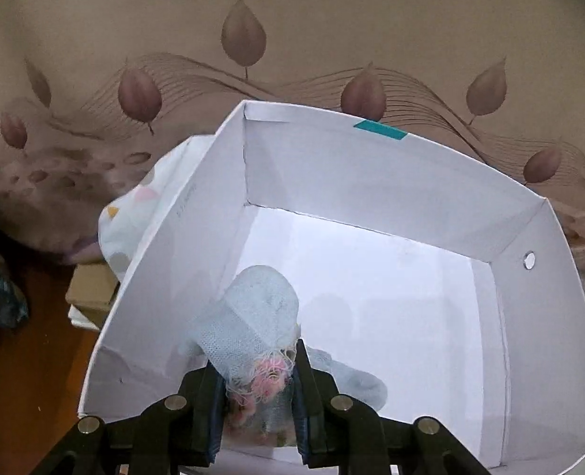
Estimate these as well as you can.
Query: Give the depth of point x=411, y=340 relative to the camera. (in meters)
Result: 0.222
Query: What's the distance from my viewpoint to point x=462, y=190, in meters?
Result: 0.222
Query: Which object has the greater depth, point x=207, y=229 or point x=102, y=122?
Result: point x=102, y=122
